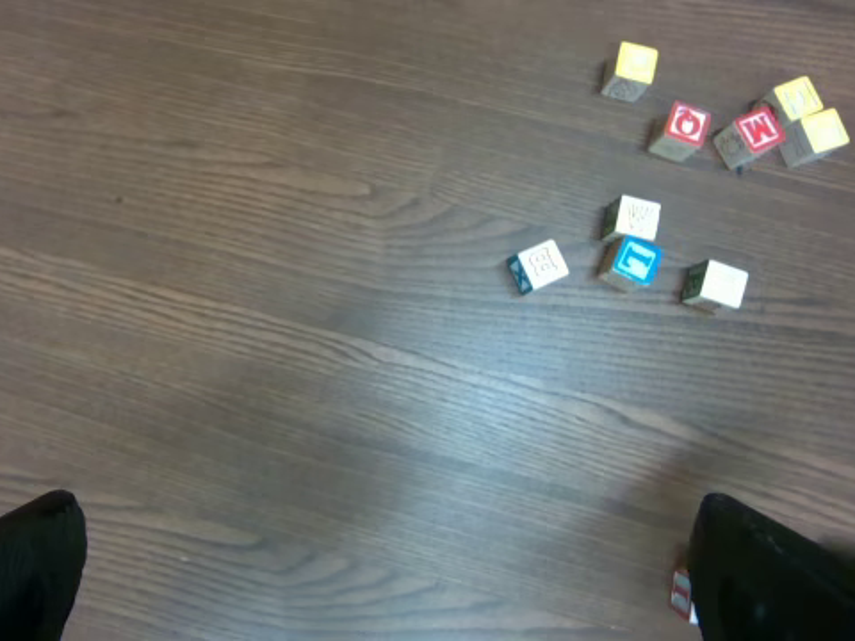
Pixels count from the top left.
> Counting pixel rows from the top of the image, which of the lettered block @ (631,72) or the small pale block @ (537,266) has the lower row index?
The lettered block
> If you scatter-plot the objects' pixel coordinates on matplotlib's default y-up axes without inverting them, which of the small pale block @ (537,266) or the lettered block @ (631,72) is plotted lower?
The lettered block
> Suppose someone pokes the whitish block @ (635,212) so it slides right in the picture; does it go away from the centre or toward the centre of the frame?
Away from the centre
